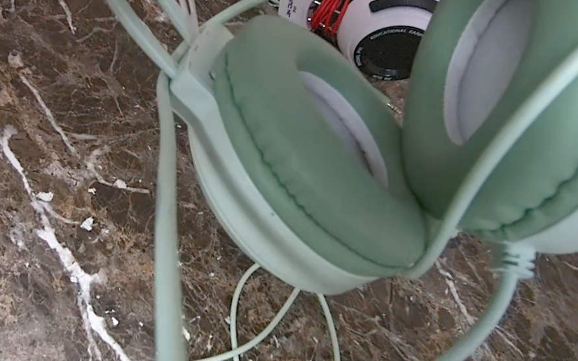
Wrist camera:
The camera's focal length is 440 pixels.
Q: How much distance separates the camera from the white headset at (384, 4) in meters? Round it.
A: Depth: 0.37 meters.
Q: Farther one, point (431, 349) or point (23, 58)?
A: Probably point (431, 349).
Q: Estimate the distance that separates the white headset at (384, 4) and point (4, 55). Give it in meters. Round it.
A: Estimated: 0.32 meters.
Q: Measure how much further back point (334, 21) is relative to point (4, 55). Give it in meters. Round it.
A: 0.08 meters.
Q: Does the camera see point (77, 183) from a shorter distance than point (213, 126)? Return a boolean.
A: False
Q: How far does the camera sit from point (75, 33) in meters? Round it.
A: 0.36 meters from the camera.
